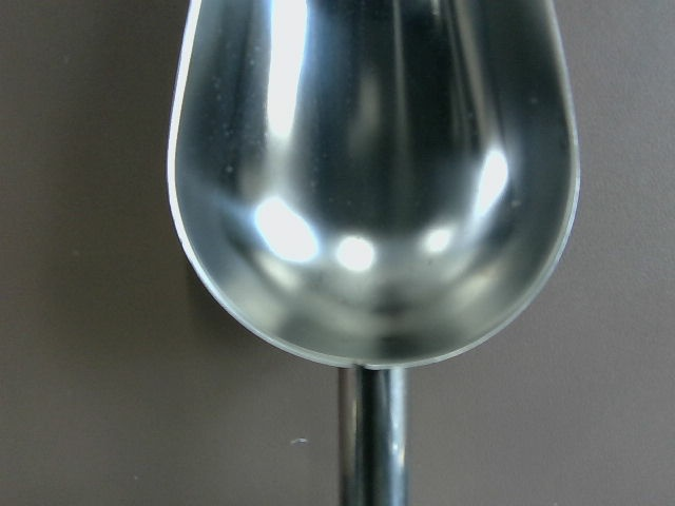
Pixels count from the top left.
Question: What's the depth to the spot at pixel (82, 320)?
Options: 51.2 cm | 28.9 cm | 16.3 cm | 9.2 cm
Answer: 16.3 cm

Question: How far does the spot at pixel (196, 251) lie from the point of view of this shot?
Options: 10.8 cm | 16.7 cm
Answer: 10.8 cm

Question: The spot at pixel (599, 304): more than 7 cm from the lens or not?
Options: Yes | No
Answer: Yes

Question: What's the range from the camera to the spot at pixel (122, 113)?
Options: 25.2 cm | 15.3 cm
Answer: 15.3 cm

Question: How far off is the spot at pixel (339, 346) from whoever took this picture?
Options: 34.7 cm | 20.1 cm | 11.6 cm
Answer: 11.6 cm

